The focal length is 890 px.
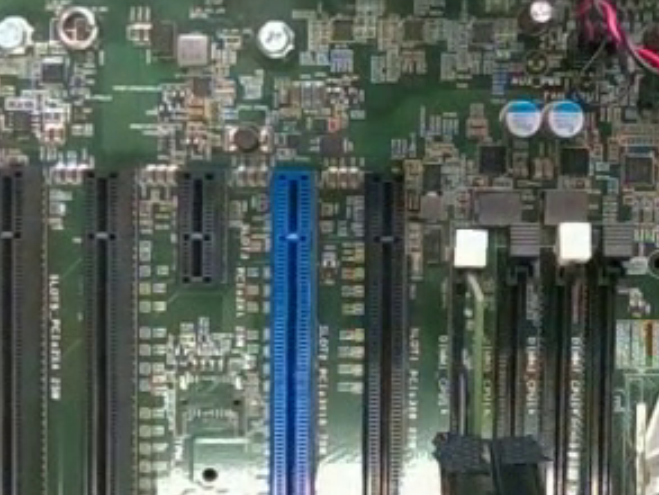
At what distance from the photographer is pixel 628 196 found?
19.7cm

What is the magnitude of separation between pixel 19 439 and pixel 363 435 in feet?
0.251

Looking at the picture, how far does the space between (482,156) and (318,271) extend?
46 mm

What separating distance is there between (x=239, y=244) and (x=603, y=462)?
3.85 inches

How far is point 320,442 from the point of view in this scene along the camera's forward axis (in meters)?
0.209

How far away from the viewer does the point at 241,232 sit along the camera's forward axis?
0.679 ft

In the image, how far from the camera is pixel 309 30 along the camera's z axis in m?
0.201

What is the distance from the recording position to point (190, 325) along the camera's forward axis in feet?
0.689

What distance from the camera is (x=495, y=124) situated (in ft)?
0.654

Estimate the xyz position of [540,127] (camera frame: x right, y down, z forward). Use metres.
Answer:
(0.048, -0.027, 0.194)

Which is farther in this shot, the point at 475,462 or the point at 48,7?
the point at 48,7

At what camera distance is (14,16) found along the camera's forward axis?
207 mm

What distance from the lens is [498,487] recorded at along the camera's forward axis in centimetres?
13.1

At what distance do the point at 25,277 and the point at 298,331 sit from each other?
2.44 inches

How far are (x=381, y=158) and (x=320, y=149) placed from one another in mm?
14

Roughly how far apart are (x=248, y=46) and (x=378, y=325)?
0.070m

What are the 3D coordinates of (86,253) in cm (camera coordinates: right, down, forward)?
(-5.4, 0.1, 20.8)

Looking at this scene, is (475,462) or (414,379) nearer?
(475,462)

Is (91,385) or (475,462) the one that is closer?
(475,462)

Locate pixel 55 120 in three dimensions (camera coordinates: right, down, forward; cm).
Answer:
(-6.1, -2.9, 20.9)

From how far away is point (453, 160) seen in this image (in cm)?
20.1
